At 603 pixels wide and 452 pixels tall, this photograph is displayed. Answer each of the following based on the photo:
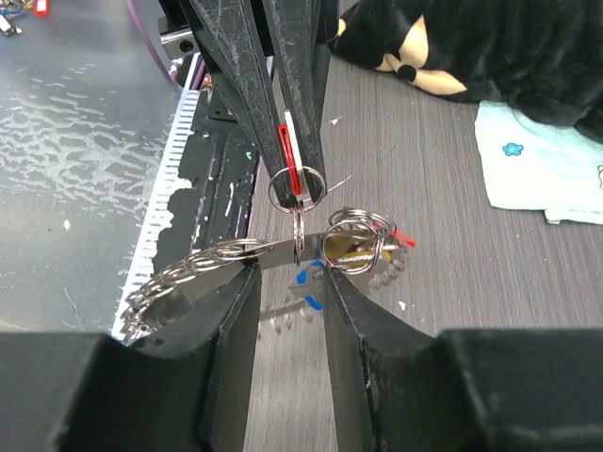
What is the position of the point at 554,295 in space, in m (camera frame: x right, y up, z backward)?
(0.309, -0.078, -0.439)

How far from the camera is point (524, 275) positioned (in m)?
0.449

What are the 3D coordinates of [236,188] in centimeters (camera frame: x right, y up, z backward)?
(-7.8, 5.5, -48.9)

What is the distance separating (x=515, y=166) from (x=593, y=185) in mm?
103

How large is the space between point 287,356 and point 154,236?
0.216 metres

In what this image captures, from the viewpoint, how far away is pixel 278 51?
111mm

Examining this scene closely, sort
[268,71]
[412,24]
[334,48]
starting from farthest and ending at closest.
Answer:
[334,48], [412,24], [268,71]

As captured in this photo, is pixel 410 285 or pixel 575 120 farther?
pixel 575 120

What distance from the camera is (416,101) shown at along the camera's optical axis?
22.26 inches

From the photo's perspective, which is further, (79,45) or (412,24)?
(79,45)

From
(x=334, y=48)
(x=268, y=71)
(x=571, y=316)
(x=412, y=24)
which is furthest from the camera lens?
(x=334, y=48)

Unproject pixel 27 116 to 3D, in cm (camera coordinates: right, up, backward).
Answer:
(-38.7, 16.4, -52.7)

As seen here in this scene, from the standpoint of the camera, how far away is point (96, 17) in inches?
24.49

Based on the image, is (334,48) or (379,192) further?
(334,48)

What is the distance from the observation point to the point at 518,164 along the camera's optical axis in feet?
1.684

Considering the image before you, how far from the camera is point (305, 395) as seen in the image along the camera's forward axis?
0.385 m

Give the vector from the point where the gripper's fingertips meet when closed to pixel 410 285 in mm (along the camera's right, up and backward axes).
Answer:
(137, -48, -290)

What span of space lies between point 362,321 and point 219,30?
0.305 feet

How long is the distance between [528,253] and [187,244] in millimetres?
425

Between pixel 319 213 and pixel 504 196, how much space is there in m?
0.250

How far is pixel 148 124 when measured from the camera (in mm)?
526

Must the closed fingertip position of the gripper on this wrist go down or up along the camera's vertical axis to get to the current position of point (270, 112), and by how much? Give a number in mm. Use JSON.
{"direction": "up", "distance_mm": 55}

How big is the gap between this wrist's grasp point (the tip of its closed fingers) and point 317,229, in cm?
31.9

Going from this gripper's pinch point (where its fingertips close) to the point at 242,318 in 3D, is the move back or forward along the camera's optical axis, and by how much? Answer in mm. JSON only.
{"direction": "back", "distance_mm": 52}

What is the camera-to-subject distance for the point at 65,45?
59.0cm

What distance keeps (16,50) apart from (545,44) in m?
0.772

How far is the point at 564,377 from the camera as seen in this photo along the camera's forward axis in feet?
0.105
